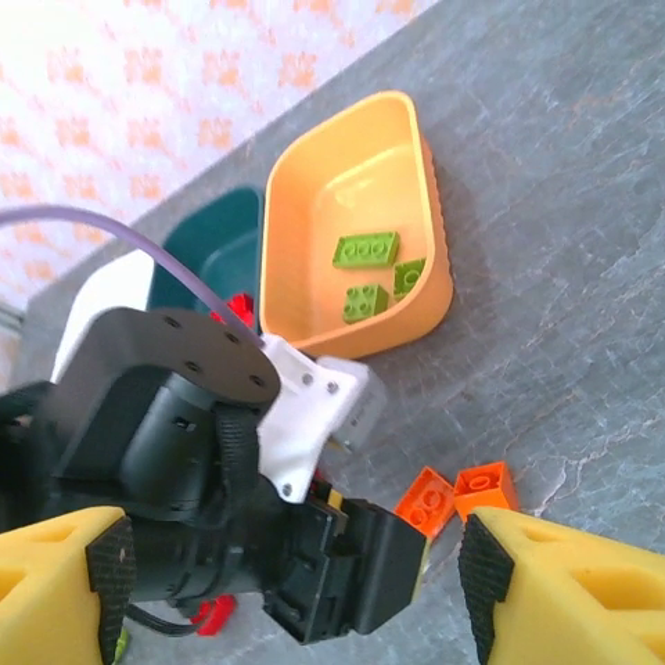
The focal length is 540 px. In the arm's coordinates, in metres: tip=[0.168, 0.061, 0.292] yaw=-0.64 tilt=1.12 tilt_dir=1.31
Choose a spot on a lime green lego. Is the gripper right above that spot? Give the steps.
Lime green lego: pixel (366, 250)
Going straight down, the gripper lands at: (620, 609)
Gap right in the picture ~ -0.128 m
Gap up in the picture ~ 0.300 m
Picture right, in the arm's axes = (cos(yaw), sin(yaw)) = (cos(-0.64), sin(-0.64)) = (0.802, -0.597)
Picture up, in the arm's axes = (-sin(yaw), cos(yaw)) = (0.597, 0.802)
Move = gap right * picture right + gap up * picture up = -0.128 * (0.802, -0.597) + 0.300 * (0.597, 0.802) = (0.076, 0.317) m
New position = tip + move = (0.168, 0.061) + (0.076, 0.317) = (0.244, 0.378) m
Length of the move = sqrt(0.076**2 + 0.317**2) = 0.326 m
Lined up (within 0.02 m)? 0.326 >= 0.02, so no
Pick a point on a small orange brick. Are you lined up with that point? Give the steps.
Small orange brick: pixel (484, 485)
Going straight down, the gripper lands at: (620, 609)
Gap right in the picture ~ -0.054 m
Gap up in the picture ~ 0.071 m
Picture right, in the arm's axes = (cos(yaw), sin(yaw)) = (cos(-0.64), sin(-0.64)) = (0.802, -0.597)
Picture up, in the arm's axes = (-sin(yaw), cos(yaw)) = (0.597, 0.802)
Move = gap right * picture right + gap up * picture up = -0.054 * (0.802, -0.597) + 0.071 * (0.597, 0.802) = (-0.001, 0.089) m
New position = tip + move = (0.168, 0.061) + (-0.001, 0.089) = (0.167, 0.150) m
Length of the move = sqrt((-0.001)**2 + 0.089**2) = 0.089 m
Lined up (within 0.02 m)? 0.089 >= 0.02, so no
